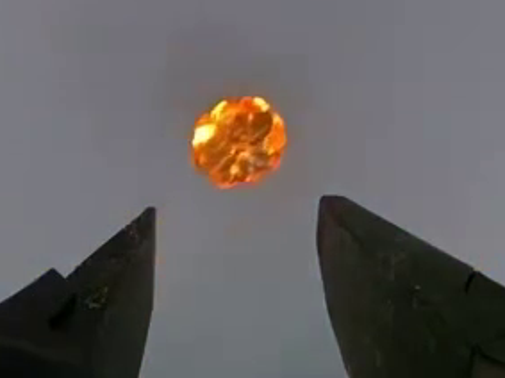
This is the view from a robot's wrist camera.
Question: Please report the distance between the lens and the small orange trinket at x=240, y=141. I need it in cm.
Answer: The camera is 15.0 centimeters from the small orange trinket at x=240, y=141.

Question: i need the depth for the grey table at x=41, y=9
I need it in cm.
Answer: The camera is 14.1 centimeters from the grey table at x=41, y=9.

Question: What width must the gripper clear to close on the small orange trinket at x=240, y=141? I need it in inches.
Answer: The small orange trinket at x=240, y=141: about 1.0 inches.

